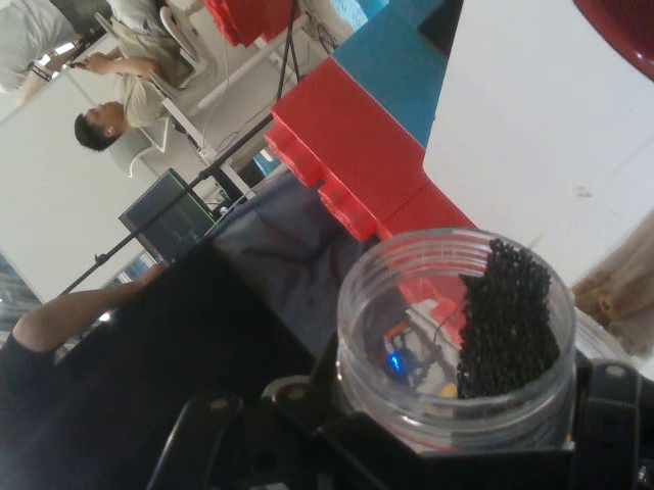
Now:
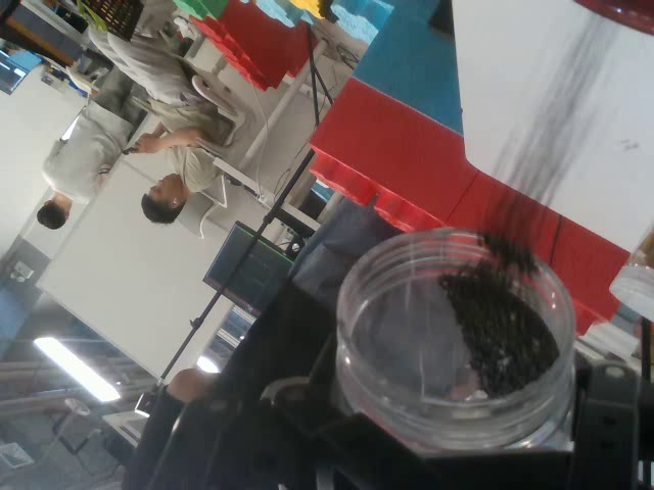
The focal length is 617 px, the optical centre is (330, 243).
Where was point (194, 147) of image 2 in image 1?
[145, 80]
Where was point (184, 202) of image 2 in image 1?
[120, 134]
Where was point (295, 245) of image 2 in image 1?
[223, 208]
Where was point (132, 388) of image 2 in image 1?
[13, 309]
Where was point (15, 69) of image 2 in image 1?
out of view
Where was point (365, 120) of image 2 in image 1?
[332, 103]
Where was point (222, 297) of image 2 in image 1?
[134, 240]
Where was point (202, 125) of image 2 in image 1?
[160, 60]
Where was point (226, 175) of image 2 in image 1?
[172, 118]
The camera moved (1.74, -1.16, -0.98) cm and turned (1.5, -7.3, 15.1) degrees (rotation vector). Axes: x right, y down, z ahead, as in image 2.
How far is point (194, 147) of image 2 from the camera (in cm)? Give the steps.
In image 1: (145, 80)
Lens distortion: small
With the camera's turn undone = (145, 80) rotated by (-1.5, 7.3, -15.1) degrees = (196, 144)
Shift in y = 144 - 147 = -3 px, too small to triangulate
Estimated depth ≈ 288.7 cm
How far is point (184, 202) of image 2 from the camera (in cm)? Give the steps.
In image 1: (120, 134)
Lens distortion: small
With the camera's turn undone = (120, 134) rotated by (-1.5, 7.3, -15.1) degrees = (186, 200)
Shift in x = 186 - 184 = 2 px, too small to triangulate
Estimated depth ≈ 297.8 cm
